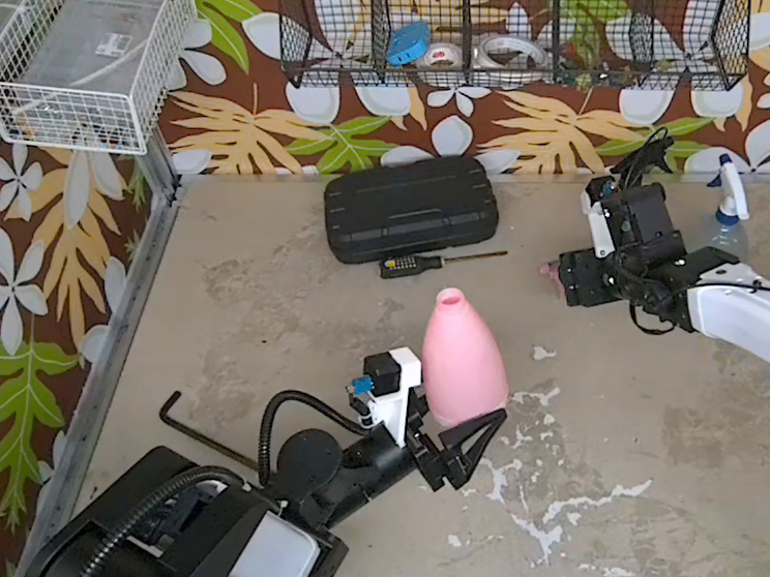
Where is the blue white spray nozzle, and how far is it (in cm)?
(731, 183), 98.2 cm
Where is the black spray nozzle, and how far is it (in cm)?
(628, 171), 104.9 cm
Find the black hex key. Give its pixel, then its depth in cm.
(176, 424), 95.8 cm
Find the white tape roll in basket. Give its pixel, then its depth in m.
(505, 50), 1.001 m
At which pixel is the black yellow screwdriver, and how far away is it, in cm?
(390, 266), 109.2 cm
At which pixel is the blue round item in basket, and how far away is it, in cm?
(407, 46), 96.1 cm
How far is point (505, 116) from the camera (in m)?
1.182
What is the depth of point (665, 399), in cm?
98.6
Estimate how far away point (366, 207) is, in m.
1.114
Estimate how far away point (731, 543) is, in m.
0.872
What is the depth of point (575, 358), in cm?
101.8
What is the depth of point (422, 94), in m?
1.145
